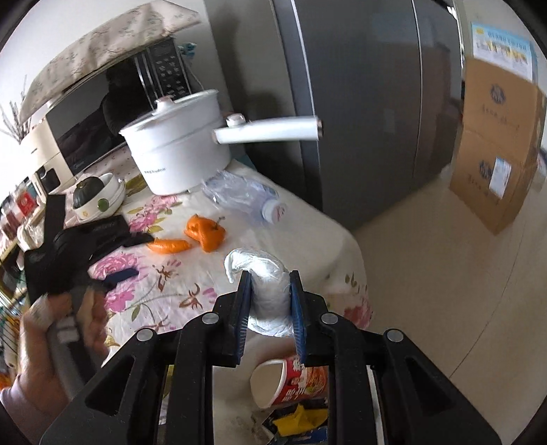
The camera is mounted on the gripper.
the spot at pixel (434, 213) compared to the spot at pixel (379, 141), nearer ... The spot at pixel (379, 141).
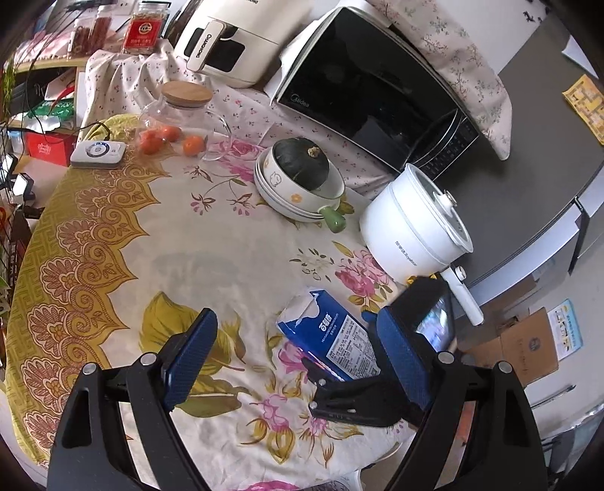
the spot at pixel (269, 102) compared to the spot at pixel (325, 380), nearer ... The spot at pixel (325, 380).
